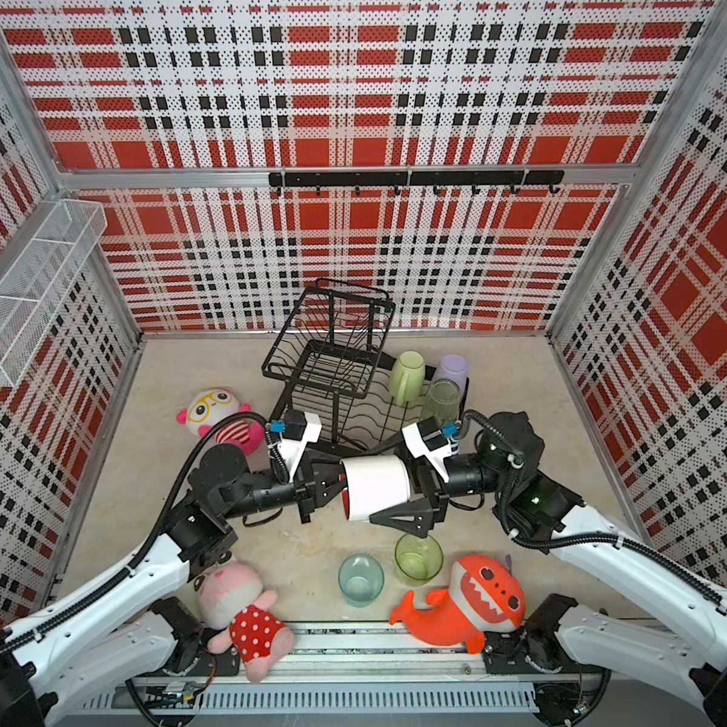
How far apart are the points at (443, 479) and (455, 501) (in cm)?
10.6
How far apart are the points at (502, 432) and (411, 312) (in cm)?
75.8
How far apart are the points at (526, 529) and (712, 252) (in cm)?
62.2
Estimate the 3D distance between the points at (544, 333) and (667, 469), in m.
0.498
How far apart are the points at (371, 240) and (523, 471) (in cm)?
70.5
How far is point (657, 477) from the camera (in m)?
0.898
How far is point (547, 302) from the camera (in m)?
1.201
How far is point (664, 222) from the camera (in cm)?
87.0
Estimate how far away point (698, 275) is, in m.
0.796
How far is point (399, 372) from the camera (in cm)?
99.9
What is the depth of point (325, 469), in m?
0.604
